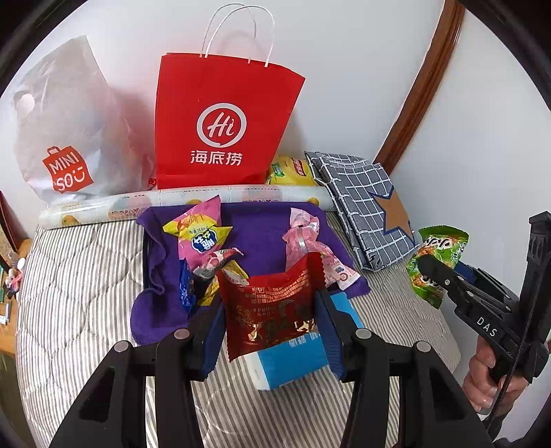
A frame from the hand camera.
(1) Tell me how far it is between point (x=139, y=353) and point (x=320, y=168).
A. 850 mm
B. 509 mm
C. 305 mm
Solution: B
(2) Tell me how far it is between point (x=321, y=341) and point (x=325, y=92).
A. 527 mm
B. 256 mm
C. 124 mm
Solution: A
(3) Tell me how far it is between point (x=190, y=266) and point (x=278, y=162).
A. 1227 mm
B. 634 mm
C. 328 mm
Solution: C
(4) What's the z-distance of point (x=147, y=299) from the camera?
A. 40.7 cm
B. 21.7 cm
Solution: B
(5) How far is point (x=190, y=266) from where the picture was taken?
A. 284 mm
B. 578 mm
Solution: A
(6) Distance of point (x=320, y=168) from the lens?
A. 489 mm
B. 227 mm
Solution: A
